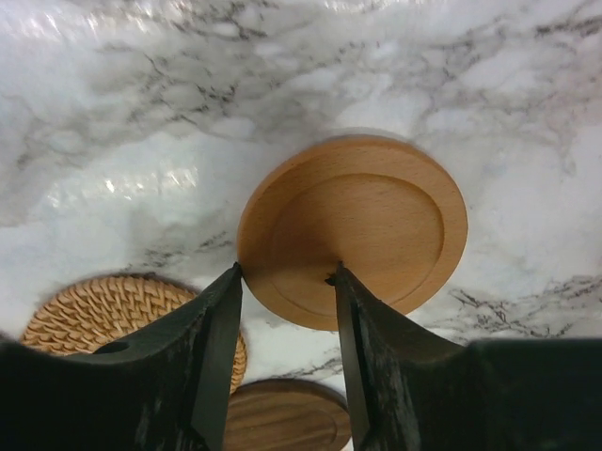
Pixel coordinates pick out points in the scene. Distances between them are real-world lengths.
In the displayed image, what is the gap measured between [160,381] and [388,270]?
0.11 meters

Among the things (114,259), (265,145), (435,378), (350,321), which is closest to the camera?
(435,378)

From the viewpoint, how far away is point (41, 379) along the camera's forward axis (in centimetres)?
4.0

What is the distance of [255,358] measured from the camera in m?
0.18

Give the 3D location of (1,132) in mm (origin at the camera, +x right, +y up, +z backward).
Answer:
(-96, 30, -116)

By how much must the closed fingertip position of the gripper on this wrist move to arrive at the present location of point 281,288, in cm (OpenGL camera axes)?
(-0.3, -0.6, -0.6)

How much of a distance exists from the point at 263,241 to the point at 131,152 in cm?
5.5

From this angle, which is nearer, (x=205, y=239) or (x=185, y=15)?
(x=185, y=15)

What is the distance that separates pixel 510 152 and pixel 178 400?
133 mm

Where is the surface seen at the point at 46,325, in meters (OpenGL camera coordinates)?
(-0.109, -0.042, -0.155)

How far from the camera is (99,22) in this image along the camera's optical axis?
10.2 centimetres

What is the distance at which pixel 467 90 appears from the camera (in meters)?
0.12

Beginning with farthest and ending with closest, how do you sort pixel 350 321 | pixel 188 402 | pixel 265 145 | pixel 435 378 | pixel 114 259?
pixel 114 259, pixel 265 145, pixel 350 321, pixel 188 402, pixel 435 378

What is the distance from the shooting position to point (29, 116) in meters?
0.11

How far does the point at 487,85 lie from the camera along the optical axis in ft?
0.39

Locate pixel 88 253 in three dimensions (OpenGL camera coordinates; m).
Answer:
(-0.084, -0.010, -0.143)

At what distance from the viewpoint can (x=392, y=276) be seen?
15.6 cm

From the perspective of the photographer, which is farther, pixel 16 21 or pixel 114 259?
pixel 114 259

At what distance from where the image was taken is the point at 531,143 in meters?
0.13

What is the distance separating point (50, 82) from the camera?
0.11 metres

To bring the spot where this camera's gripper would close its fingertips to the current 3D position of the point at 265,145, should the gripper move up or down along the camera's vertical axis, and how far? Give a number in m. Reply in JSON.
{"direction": "up", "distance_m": 0.048}

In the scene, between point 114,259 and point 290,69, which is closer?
point 290,69

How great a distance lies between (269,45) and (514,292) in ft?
0.51

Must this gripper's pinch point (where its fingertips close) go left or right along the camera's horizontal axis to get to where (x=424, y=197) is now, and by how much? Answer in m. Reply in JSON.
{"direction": "right", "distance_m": 0.051}

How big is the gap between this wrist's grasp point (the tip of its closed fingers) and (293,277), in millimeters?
5

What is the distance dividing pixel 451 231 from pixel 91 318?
0.15 metres

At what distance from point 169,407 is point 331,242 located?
9.0cm
